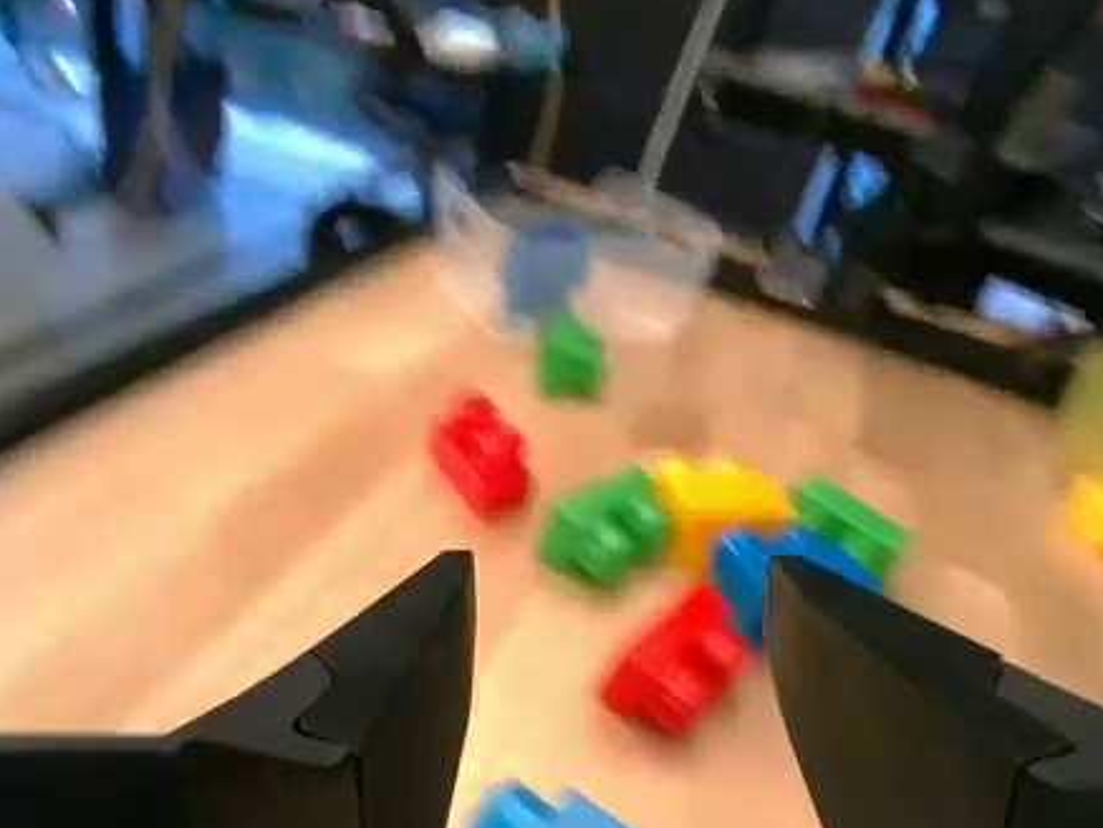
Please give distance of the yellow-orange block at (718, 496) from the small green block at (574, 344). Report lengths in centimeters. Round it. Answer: roughly 16 cm
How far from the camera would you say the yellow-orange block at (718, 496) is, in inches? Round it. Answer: It's about 16 in away.
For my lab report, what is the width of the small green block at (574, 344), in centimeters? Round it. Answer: It's about 4 cm across.
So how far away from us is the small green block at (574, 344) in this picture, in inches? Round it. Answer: I'd say 21 in.
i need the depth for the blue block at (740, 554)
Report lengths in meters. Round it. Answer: Depth: 0.38 m.
